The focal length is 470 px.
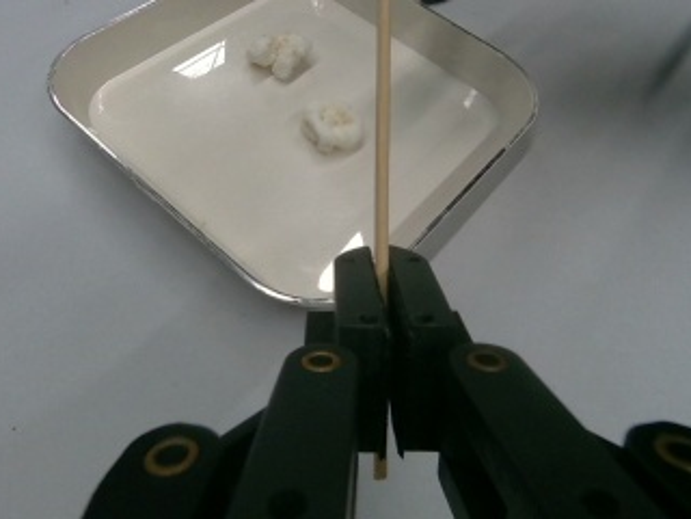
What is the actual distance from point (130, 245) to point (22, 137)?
67 mm

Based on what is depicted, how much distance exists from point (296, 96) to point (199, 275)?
9.1 cm

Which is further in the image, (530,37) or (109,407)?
(530,37)

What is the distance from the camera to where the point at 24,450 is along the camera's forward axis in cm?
12.4

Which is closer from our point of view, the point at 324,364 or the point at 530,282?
the point at 324,364

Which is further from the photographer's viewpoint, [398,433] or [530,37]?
[530,37]

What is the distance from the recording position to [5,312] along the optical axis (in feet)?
0.462

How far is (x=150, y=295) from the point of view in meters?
0.150

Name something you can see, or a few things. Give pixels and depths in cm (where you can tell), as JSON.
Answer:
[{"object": "tray", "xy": [195, 204], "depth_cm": 16.7}, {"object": "thin wooden skewer", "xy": [383, 130]}]

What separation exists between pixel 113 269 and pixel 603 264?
177mm

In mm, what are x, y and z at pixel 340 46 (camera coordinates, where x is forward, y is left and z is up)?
(218, 3, 99)

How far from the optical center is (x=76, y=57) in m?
0.174

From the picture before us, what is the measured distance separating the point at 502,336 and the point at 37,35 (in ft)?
0.750

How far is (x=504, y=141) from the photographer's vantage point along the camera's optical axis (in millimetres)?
193

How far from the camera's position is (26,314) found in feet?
0.465

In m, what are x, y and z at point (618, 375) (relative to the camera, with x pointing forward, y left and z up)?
(0.159, -0.091, -0.039)

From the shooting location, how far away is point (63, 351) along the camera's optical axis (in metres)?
0.138

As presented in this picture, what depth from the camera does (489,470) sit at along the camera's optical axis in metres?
0.057
